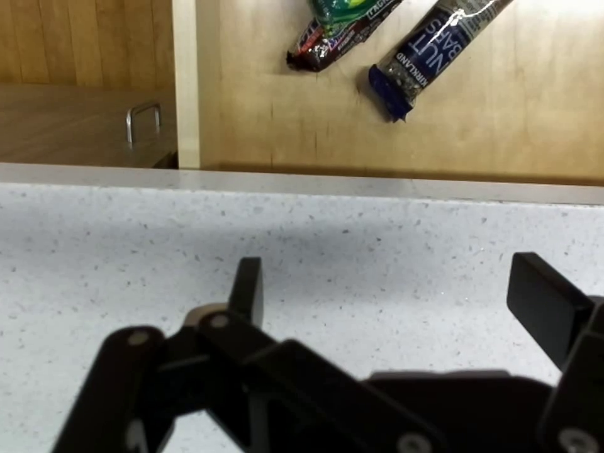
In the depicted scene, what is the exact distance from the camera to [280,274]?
8.85 inches

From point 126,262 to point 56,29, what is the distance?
3.121 ft

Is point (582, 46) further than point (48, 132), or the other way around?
point (48, 132)

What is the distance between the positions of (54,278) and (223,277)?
0.259ft

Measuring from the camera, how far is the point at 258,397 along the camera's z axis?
0.310ft

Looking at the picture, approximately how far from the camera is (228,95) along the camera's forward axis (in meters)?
0.342

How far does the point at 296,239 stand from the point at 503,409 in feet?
0.457

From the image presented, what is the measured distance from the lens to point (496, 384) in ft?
0.313

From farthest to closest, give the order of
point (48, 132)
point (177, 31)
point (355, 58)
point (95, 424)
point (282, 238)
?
point (48, 132), point (355, 58), point (177, 31), point (282, 238), point (95, 424)

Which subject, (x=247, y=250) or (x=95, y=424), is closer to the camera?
(x=95, y=424)

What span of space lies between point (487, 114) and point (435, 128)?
4.1cm

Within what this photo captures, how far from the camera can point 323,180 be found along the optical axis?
0.233m

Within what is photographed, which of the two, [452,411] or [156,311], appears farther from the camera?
[156,311]

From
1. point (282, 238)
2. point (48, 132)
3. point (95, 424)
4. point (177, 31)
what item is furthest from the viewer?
point (48, 132)

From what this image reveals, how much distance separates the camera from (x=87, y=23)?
0.950m

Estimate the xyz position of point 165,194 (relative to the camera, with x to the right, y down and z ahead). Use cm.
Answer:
(-6.2, -1.5, 20.7)

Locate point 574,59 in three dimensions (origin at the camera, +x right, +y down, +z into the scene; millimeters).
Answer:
(202, -124, 345)

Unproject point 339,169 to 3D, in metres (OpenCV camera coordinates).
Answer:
(0.029, -0.045, 0.364)

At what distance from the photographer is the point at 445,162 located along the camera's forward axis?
36.5cm

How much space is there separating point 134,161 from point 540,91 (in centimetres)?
32.8

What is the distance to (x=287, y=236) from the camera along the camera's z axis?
217 mm

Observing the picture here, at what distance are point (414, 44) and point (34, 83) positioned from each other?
3.079ft

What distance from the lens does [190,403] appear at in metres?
0.116
